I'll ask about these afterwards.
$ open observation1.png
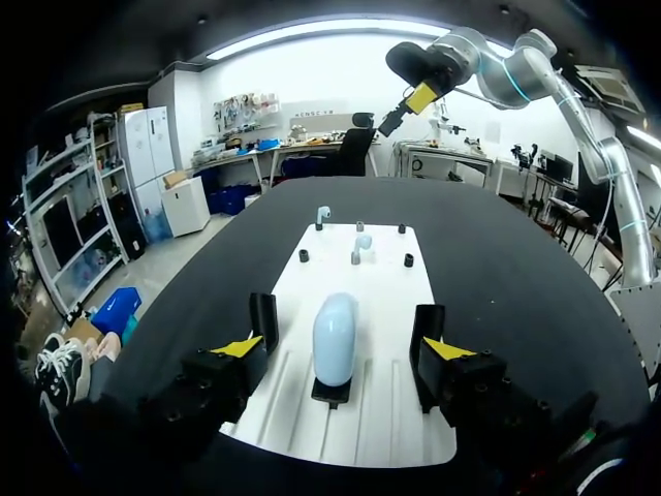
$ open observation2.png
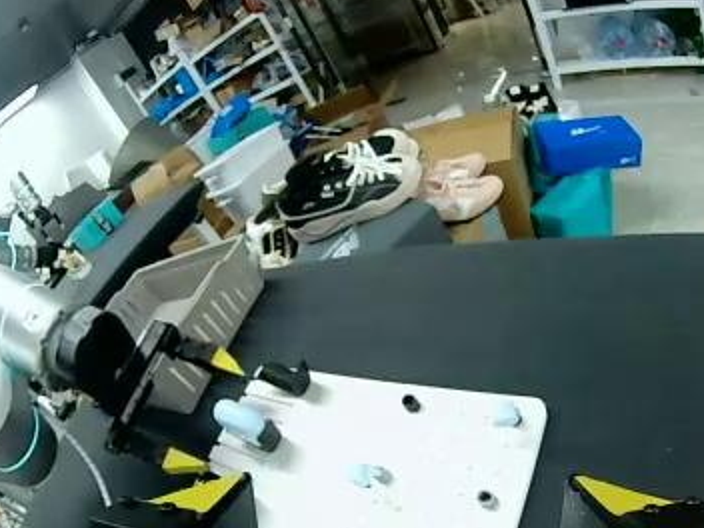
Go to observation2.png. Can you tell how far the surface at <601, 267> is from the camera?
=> 32.7 cm
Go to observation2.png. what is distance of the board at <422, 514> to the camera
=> 23.5 cm
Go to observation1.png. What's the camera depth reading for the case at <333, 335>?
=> 10.7 cm
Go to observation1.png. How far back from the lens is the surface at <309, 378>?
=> 13.5 cm
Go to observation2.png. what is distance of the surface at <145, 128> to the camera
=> 392.0 cm
